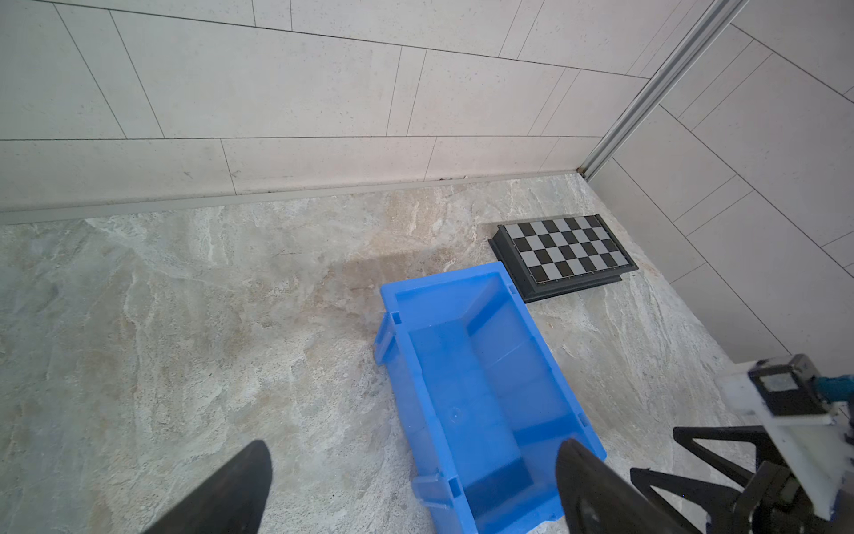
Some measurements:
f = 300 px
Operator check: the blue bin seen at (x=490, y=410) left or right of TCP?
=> Right.
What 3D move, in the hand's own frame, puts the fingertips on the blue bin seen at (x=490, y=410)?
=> Right by 3.5 inches / down by 9.2 inches / forward by 8.0 inches.
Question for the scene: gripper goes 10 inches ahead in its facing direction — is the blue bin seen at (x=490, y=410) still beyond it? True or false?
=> False.
